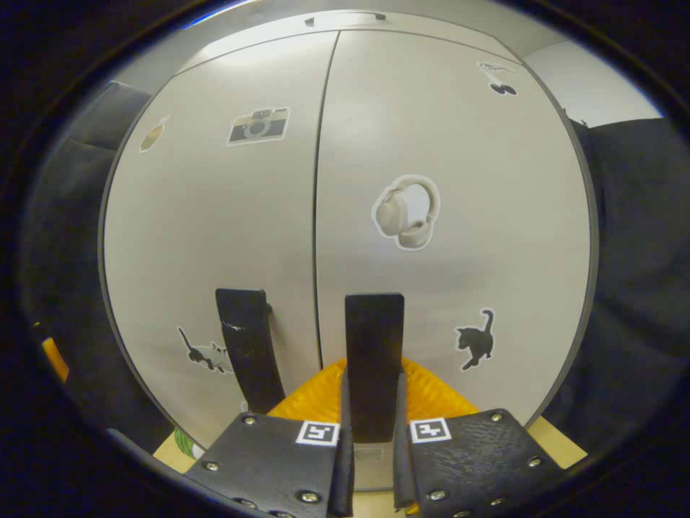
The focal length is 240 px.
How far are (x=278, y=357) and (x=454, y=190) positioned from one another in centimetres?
17.3

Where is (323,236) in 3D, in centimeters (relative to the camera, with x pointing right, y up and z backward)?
(-1.3, 1.5, -13.7)

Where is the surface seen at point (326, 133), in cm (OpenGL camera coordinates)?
(-1.5, 9.5, -13.3)

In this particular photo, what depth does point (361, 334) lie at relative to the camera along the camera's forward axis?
102mm

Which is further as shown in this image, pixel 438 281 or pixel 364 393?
pixel 438 281

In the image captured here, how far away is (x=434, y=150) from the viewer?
132 mm

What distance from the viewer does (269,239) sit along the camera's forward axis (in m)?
0.14

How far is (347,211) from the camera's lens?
0.14 metres

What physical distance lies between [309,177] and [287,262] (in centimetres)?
6.1

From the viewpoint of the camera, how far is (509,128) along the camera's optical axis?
127 mm

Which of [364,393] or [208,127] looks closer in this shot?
[364,393]

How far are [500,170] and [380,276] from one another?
0.416ft

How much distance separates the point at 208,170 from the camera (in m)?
0.14

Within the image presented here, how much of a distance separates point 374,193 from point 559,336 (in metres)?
0.22

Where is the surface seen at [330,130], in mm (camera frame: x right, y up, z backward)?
(-12, 98, -133)

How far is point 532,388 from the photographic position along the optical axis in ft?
0.45

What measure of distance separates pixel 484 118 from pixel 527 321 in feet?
0.63

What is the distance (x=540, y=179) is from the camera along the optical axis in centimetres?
12.6

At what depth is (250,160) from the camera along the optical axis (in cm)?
13.5

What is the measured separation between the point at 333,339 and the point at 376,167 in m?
0.13
